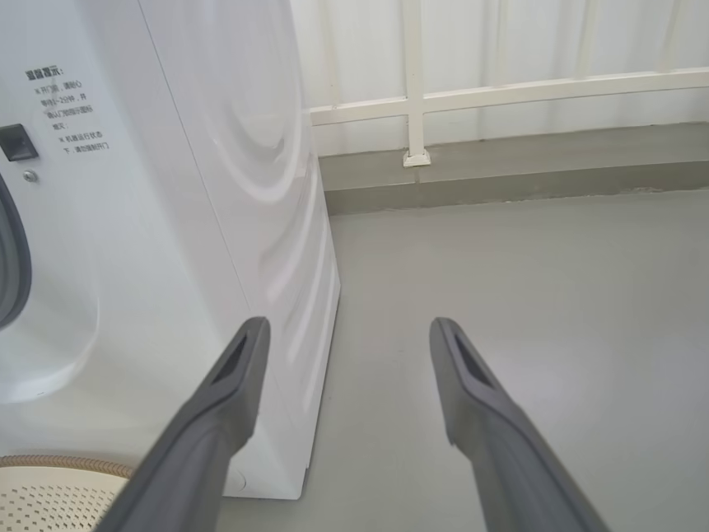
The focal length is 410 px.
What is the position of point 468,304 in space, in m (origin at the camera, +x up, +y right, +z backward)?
(-0.075, 0.220, -0.789)

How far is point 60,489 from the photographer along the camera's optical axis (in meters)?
0.449

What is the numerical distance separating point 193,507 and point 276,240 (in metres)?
0.411

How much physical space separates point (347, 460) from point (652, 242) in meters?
0.786

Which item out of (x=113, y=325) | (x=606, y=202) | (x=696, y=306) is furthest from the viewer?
(x=606, y=202)

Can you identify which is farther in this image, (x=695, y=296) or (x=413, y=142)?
(x=413, y=142)

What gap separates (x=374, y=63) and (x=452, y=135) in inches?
13.14

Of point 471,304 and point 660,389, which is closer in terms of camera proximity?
point 660,389

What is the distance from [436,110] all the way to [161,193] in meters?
1.013

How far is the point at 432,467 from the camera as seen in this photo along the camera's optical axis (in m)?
0.526

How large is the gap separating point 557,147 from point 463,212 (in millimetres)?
353

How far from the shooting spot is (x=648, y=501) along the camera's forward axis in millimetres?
458

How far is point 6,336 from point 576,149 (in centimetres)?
128.1

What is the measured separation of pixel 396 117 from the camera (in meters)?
1.226

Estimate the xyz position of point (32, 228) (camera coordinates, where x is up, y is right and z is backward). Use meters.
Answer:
(0.029, -0.242, -0.292)

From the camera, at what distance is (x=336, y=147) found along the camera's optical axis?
4.266 ft

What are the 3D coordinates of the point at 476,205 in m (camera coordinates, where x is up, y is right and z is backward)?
(0.160, 0.323, -1.110)

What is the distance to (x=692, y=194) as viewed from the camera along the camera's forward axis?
101.0 cm

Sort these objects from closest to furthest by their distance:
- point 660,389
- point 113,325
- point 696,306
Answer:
1. point 113,325
2. point 660,389
3. point 696,306

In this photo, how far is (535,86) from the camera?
1086 mm

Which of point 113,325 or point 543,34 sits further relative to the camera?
point 543,34

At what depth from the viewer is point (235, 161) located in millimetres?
359

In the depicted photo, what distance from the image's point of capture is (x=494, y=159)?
115.9cm
